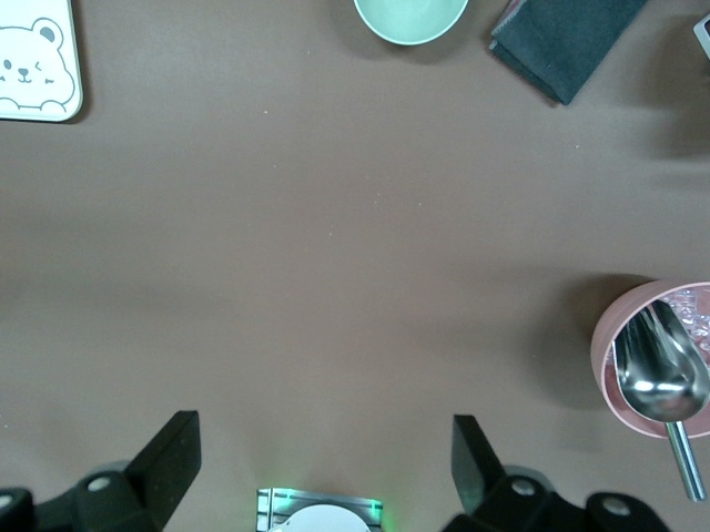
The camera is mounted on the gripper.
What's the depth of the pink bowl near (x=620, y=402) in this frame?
50.4 cm
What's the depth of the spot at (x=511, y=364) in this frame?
58.4 cm
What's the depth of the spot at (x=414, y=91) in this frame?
49.3 cm
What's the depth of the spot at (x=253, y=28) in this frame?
48.0 cm
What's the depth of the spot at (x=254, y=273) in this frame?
56.1 cm
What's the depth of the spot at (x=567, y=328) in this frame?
56.7 cm
